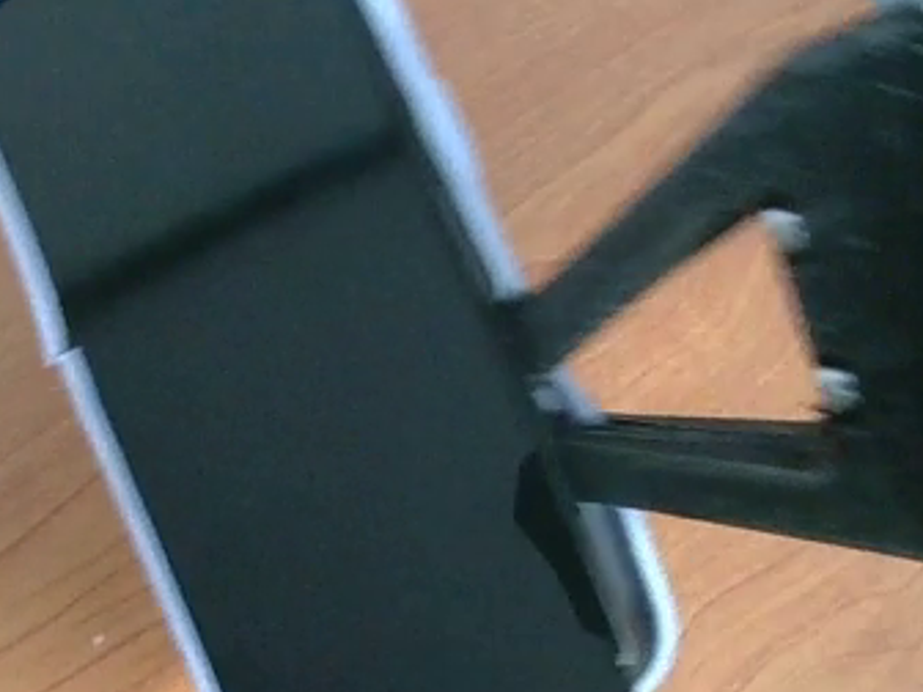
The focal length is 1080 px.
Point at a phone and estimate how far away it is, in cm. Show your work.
Pixel: (212, 130)
Opposite edges: (85, 423), (498, 236)
Size in pixels = √((498 - 85)² + (423 - 236)²) = 453 px
Real size ≈ 7.7 cm
Depth = focal length · real size / size in pixels = 1080 · 7.7 / 453 = 18.4 cm
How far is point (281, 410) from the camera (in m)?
0.170
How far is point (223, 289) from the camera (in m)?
0.171
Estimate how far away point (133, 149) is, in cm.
17.4
